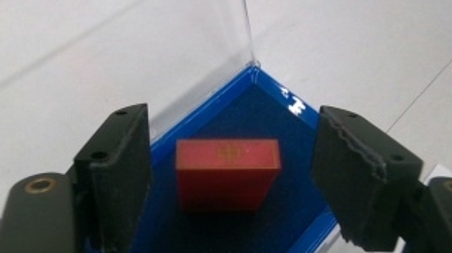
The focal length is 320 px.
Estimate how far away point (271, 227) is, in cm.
13.3
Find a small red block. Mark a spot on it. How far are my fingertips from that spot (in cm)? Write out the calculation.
Where the fingertips would meet: pixel (224, 146), depth ≈ 10.8 cm
Small red block: pixel (228, 173), depth ≈ 10.0 cm
Ahead = object depth − fingertip depth = 10.0 − 10.8 = -0.8 cm
Right of the fingertips ≈ 0.1 cm
Down from the fingertips ≈ 0.9 cm
Total distance = √(ahead² + right² + down²) = √((-0.8)² + 0.1² + 0.9²) = 1.2 cm
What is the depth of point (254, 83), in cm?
16.6
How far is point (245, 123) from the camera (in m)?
0.16
